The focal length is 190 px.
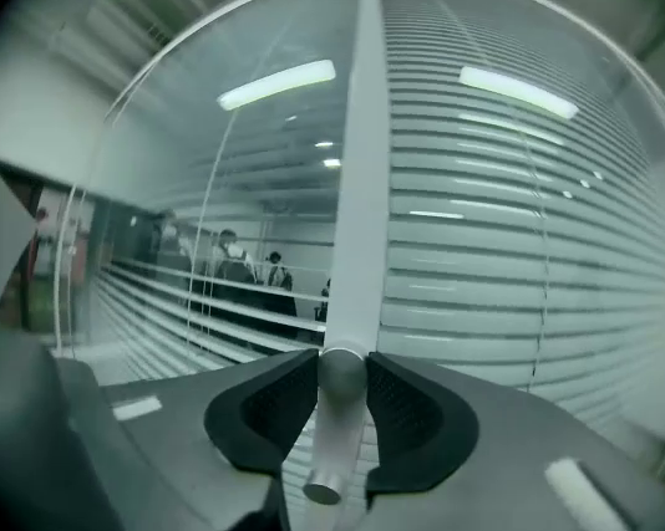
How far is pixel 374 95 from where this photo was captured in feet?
0.412

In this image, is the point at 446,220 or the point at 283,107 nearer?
the point at 446,220

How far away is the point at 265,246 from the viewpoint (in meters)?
0.166

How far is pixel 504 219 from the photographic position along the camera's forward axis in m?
0.113

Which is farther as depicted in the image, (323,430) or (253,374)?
(323,430)

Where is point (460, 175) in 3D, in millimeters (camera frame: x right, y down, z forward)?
(102, -74, 125)

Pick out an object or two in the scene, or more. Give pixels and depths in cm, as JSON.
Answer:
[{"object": "frame post", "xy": [358, 177], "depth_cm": 11.7}]

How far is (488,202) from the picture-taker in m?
0.118

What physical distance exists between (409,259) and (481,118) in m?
0.171

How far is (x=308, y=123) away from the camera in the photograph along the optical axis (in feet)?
0.564

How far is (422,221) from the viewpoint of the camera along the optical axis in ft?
0.403

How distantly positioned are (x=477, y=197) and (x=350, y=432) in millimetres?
199

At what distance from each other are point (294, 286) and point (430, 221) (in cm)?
11.0

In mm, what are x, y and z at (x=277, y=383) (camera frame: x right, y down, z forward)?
(-24, 49, 69)

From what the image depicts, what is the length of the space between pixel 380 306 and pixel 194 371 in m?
0.226

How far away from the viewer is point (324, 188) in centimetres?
15.9

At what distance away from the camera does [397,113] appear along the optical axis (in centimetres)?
14.3

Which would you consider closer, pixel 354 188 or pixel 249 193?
pixel 354 188
